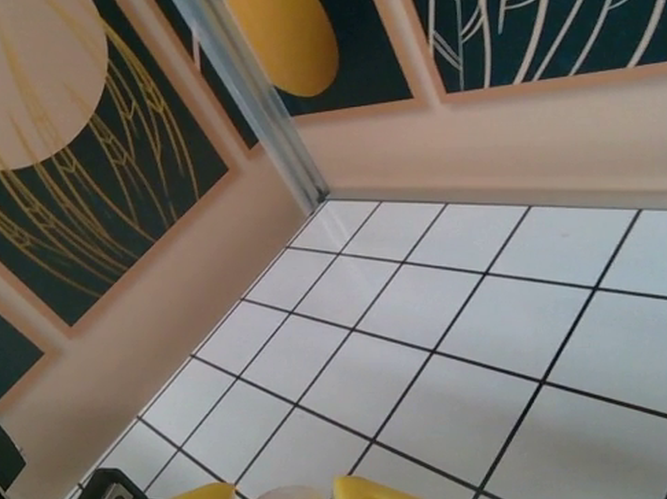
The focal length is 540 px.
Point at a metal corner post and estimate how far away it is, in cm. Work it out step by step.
Pixel: (243, 85)
Endpoints: (232, 96), (265, 76)
Apparent size = √((265 − 232)² + (96 − 76)²) = 39 px
Real size ≈ 5.3 cm
Depth = focal length × real size ÷ apparent size = 540 × 5.3 ÷ 39 = 73.4 cm
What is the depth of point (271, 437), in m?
0.524
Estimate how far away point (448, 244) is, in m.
0.582
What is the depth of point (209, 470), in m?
0.535
